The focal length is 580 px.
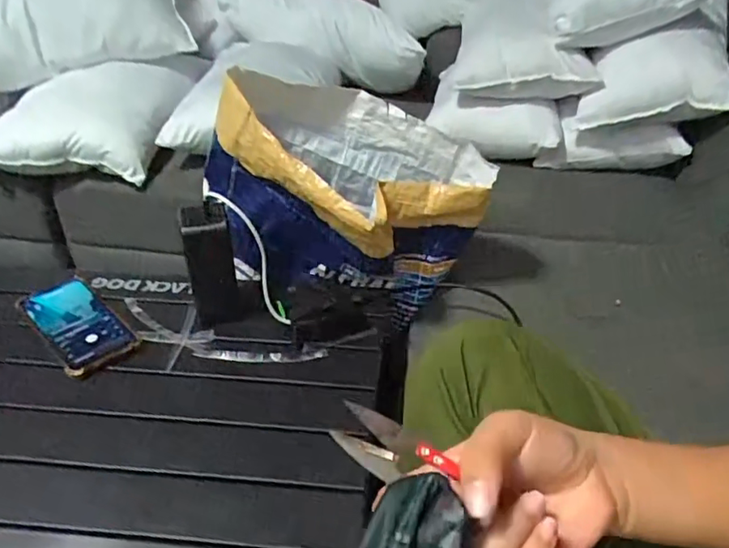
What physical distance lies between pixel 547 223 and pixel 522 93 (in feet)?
0.872

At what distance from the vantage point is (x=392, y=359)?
2.048 ft

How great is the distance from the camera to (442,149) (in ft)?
2.371

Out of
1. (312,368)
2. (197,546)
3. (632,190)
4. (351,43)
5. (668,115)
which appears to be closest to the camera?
(197,546)

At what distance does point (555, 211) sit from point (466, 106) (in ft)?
0.930

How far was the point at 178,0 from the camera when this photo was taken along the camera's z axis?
130.2cm

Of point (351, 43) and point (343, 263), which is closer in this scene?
point (343, 263)

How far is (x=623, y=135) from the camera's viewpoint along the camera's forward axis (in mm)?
1034

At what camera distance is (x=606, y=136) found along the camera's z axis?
1.036 metres

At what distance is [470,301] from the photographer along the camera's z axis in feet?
2.449

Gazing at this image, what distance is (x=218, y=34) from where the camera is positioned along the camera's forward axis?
137.0 cm

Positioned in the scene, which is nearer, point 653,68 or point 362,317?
point 362,317

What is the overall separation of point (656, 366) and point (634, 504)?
0.726m

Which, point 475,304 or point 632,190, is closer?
point 475,304

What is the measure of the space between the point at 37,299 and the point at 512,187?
0.822 m

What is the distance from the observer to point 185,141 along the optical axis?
1043mm

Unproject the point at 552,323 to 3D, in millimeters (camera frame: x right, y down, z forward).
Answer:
(290, 77, 895)

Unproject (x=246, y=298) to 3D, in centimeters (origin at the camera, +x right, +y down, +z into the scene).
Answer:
(-14.8, 3.1, 72.9)

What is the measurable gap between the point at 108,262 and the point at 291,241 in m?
0.610

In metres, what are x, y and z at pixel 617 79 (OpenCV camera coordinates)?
(0.446, -0.342, 1.021)

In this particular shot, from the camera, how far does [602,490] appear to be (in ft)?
0.935

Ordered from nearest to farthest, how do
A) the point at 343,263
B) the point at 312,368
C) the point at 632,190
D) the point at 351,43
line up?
the point at 312,368 → the point at 343,263 → the point at 632,190 → the point at 351,43

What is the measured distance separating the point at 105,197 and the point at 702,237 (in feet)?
3.308
